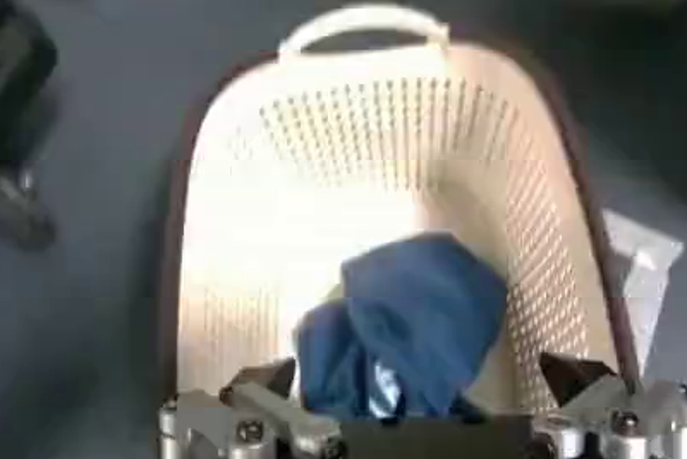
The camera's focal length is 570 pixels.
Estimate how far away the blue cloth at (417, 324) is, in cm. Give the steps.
Physical size ≈ 19.3 cm
Endpoints: (300, 329), (500, 322)
Size in the image = √((500 − 300)² + (329 − 322)²) = 200 px
Distance = focal length × physical size / size in the image = 570 × 19.3 / 200 = 55.0 cm
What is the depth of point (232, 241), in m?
0.50
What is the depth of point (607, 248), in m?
0.38
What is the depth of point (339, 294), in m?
0.60
